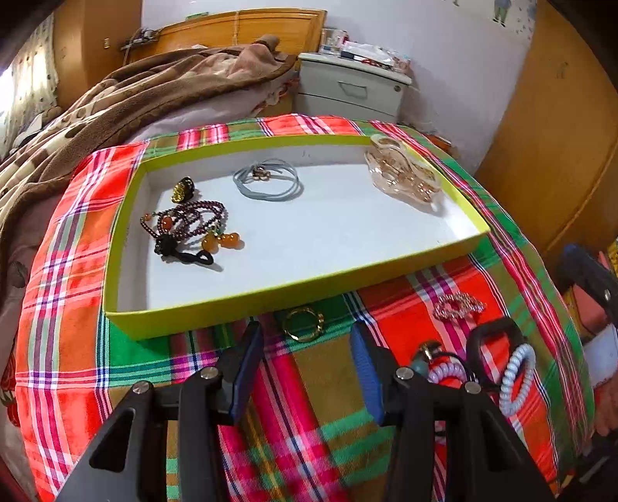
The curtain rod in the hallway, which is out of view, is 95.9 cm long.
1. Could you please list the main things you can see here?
There is a shallow tray, several hair ties and small accessories, a plaid tablecloth, dark gripper fingers, a bed with a blanket, and a drawer cabinet.
2. Distance of the surface at (191, 401) from the lens in cm? Roughly is fine.
It's roughly 6 cm from the lens.
3. Distance to the point @ (459, 305) exceeds distance to the yellow-green tray @ (293, 288) by how much in cm? Roughly is fine.
Roughly 4 cm farther from the camera.
4. What distance separates the surface at (277, 127) from the camera in cm? Roughly is fine.
Depth: 28 cm.
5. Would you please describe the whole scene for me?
A shallow white tray with a yellow-green rim sits on a colorful plaid cloth, with a few small accessories inside it and more lying on the cloth nearby. Dark gripper fingers reach in from the bottom of the view. Behind the table are a bed with a brown patterned blanket, a light-colored drawer cabinet and wooden furniture.
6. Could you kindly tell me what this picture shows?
It shows a gripper in front of a table in a bedroom, where small accessories lie in and around a shallow tray.
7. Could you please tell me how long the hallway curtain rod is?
It is 95.9 cm long.
